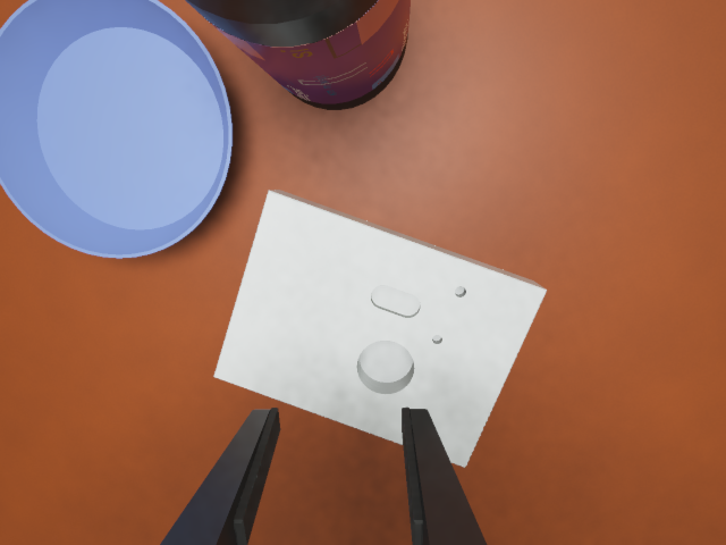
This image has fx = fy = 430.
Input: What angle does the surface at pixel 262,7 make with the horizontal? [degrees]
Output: 59
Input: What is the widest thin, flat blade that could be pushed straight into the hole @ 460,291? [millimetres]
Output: 5
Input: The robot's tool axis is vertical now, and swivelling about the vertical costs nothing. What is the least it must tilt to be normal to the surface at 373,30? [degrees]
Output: 90
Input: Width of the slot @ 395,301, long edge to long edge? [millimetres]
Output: 10
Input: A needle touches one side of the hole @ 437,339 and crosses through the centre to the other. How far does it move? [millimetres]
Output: 4
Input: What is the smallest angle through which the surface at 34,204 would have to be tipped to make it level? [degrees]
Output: 64
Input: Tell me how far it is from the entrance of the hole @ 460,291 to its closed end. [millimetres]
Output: 5
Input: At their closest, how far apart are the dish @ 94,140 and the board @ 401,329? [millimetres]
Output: 17
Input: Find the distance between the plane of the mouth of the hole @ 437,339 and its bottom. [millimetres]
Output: 4
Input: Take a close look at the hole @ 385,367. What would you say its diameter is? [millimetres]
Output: 25
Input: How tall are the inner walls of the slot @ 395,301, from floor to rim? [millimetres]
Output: 3
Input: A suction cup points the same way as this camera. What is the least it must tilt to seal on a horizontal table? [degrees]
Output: 12
